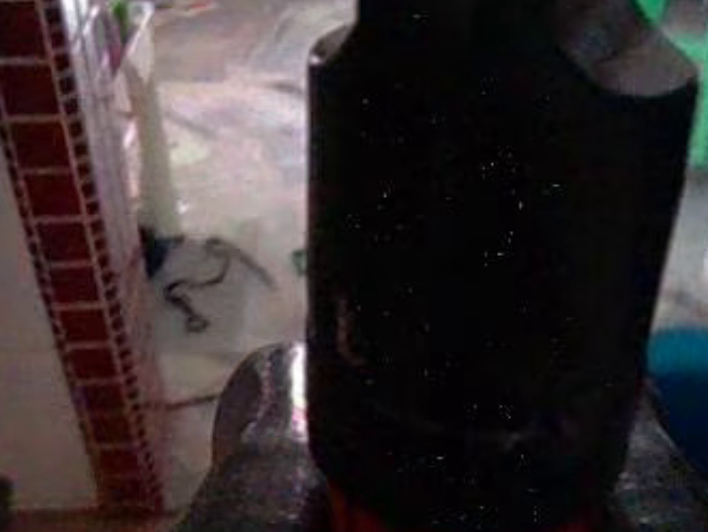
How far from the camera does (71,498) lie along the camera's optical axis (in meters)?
1.017

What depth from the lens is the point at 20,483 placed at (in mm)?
1002

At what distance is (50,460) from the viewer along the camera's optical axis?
0.977m

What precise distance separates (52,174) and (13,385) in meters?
0.271

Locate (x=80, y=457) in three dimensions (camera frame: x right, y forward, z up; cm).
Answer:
(-30.7, 97.5, -21.7)

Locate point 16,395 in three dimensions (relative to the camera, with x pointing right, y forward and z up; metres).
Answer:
(-0.355, 0.918, -0.138)

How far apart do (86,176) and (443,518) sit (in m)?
0.752

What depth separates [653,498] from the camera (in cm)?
6.4

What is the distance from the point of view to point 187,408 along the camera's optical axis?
3.855 feet

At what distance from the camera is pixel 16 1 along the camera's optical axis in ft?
2.211

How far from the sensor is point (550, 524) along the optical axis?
60 mm

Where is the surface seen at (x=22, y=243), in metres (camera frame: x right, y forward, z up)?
(-0.301, 0.806, 0.019)

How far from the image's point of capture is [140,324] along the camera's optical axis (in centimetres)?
96.5

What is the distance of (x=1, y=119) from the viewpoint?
729 mm

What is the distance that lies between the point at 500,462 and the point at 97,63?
2.686 feet

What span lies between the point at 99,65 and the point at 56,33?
13.0 cm

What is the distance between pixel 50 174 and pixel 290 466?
739mm
